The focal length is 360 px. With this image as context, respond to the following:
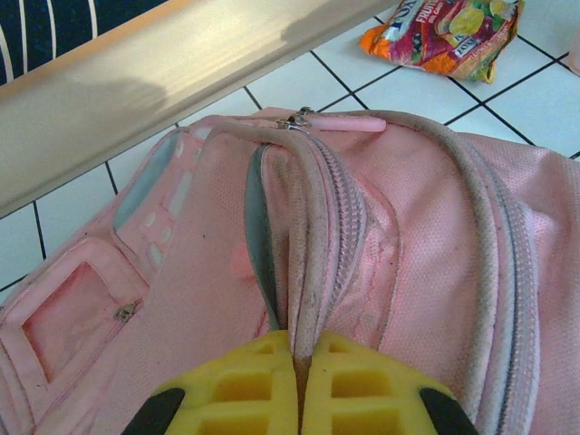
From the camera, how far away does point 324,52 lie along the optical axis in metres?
0.462

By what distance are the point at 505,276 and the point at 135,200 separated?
0.332 m

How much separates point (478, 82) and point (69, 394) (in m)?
0.491

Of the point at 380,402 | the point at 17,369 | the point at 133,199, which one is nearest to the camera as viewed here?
the point at 380,402

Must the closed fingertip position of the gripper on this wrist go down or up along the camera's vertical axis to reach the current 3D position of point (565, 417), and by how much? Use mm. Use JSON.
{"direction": "down", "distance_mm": 38}

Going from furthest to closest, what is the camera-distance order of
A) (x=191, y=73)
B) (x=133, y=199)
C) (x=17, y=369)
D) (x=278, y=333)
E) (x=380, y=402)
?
(x=191, y=73) > (x=133, y=199) > (x=17, y=369) > (x=278, y=333) > (x=380, y=402)

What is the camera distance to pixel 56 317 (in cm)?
32.3

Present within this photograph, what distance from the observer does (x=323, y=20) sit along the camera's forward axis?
486 millimetres

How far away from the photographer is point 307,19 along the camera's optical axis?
475 mm

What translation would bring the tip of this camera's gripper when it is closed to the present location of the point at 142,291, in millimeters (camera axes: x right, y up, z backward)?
(-129, -29, -221)

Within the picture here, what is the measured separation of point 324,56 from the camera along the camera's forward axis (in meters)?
0.459

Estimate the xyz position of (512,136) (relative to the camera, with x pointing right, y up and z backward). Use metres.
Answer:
(0.227, 0.084, -0.359)

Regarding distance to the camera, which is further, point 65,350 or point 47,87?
point 47,87

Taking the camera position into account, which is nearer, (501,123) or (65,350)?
(65,350)

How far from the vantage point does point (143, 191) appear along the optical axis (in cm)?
35.9

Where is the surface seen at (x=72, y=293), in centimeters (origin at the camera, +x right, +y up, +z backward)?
(-20.3, -6.9, -33.4)

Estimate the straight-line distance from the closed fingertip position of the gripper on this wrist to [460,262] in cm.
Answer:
6.9

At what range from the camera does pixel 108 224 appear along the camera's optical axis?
0.365 meters

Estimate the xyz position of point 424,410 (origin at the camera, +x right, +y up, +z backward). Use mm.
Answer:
(22, -31, -58)

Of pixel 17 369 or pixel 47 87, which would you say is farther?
pixel 47 87

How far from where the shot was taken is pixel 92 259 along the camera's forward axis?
337 millimetres

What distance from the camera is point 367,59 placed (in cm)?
44.3

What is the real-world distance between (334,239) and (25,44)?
41.7cm

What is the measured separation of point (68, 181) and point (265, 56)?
0.989 feet

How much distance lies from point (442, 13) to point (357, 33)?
106 millimetres

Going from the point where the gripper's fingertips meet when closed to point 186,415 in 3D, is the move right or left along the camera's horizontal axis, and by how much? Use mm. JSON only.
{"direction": "left", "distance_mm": 18}
